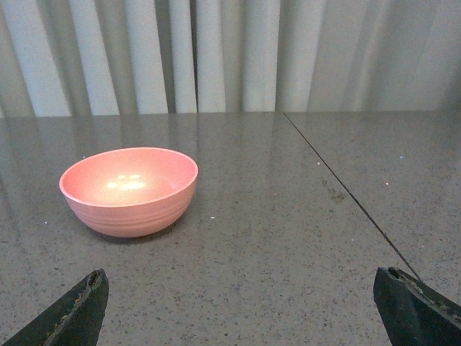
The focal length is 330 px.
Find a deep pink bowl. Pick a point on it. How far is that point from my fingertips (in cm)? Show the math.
Where the fingertips would meet: at (230, 276), depth ≈ 10.0 cm
Deep pink bowl: at (131, 193), depth ≈ 39.2 cm
Forward = object depth − fingertip depth = 39.2 − 10.0 = 29.2 cm
Right of the fingertips ≈ -9.5 cm
Down from the fingertips ≈ -3.4 cm
Distance = √(forward² + right² + down²) = √(29.2² + (-9.5)² + (-3.4)²) = 30.9 cm
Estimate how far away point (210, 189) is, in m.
0.41
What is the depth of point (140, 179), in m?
0.40
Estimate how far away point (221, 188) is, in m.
0.42
